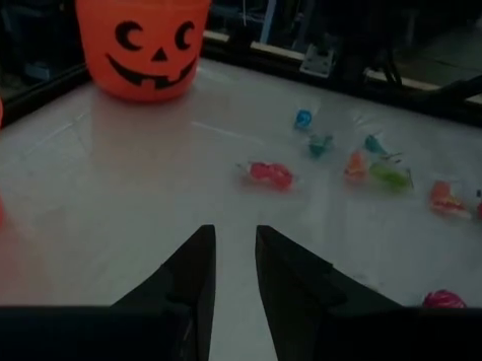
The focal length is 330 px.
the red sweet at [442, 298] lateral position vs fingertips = right by 6.3 inches
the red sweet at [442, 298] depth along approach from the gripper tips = 3.9 inches
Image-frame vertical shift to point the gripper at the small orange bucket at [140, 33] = up
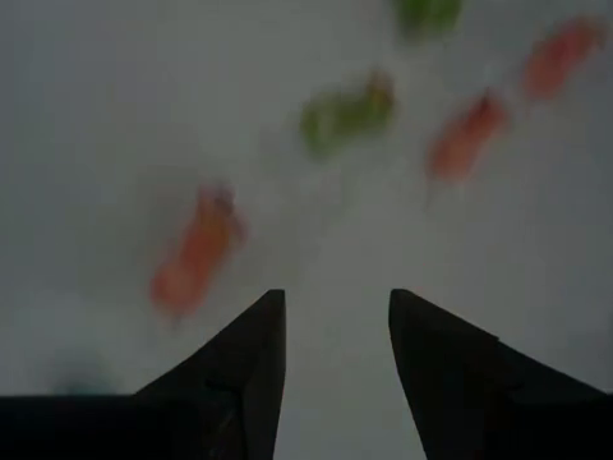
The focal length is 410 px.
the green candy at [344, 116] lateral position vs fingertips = right by 0.3 inches
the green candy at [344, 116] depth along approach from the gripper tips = 4.2 inches
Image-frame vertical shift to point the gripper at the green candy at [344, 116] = up
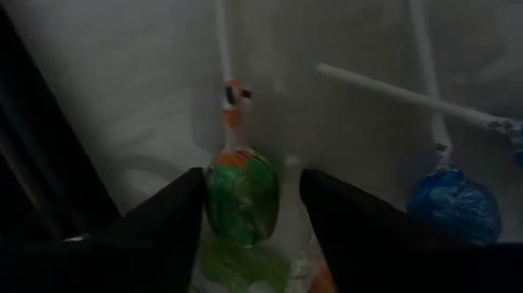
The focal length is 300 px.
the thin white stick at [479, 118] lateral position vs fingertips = right by 2.4 inches
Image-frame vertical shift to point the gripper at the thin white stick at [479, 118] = up
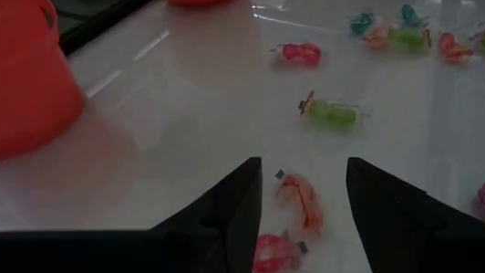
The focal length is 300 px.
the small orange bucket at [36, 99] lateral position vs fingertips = left by 8.9 inches
